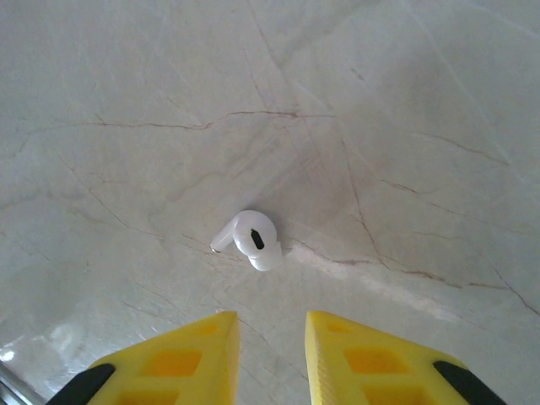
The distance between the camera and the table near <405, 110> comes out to 94 mm.
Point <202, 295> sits 154 mm from the camera.
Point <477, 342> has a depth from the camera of 102 mm.
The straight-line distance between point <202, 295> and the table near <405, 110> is 115 mm.
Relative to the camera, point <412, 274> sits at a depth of 106 mm.
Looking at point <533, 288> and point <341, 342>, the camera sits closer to point <341, 342>.
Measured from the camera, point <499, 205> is 90 mm away.
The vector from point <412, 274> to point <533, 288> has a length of 31 mm.
